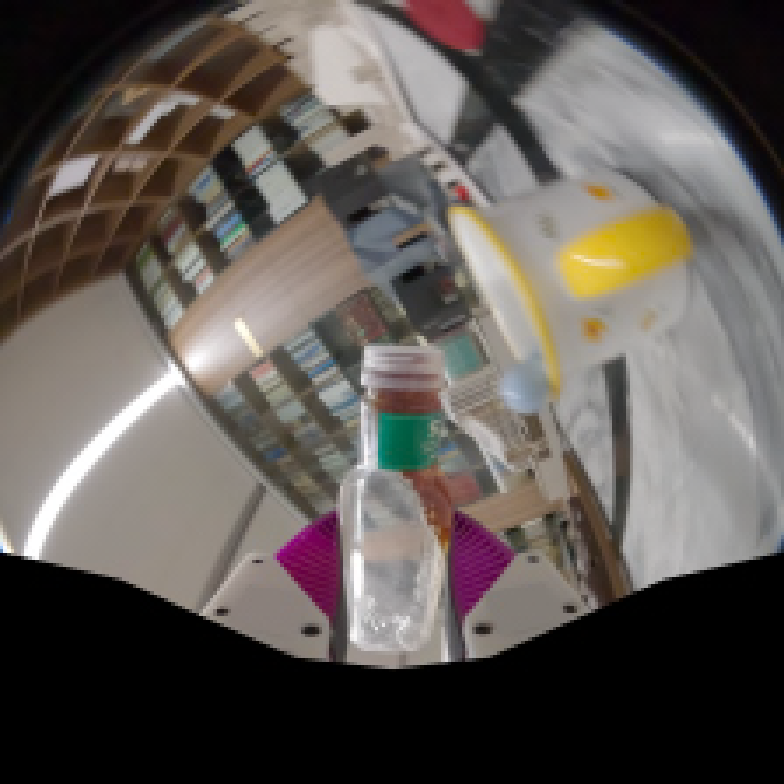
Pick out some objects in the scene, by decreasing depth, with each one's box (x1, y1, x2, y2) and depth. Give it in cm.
red object: [444, 472, 483, 508]; 286.0 cm
book: [252, 161, 308, 224]; 168.8 cm
bookshelf: [136, 91, 350, 332]; 164.8 cm
white yellow mug: [448, 172, 693, 399]; 7.5 cm

